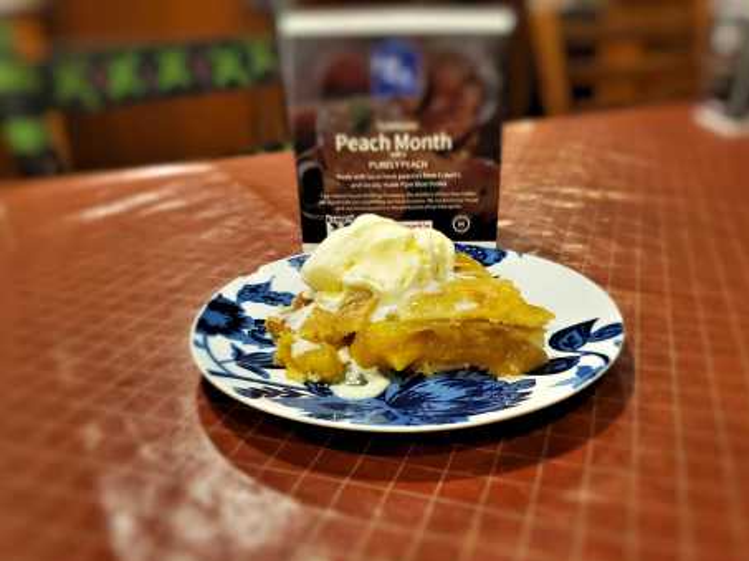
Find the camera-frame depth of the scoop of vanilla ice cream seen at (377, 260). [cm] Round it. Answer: 56
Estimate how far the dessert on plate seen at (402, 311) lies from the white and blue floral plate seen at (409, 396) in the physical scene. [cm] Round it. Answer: 4
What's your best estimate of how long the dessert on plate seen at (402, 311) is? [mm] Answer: 137
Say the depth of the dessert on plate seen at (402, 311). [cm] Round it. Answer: 54
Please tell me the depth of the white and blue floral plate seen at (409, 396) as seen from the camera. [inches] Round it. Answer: 21
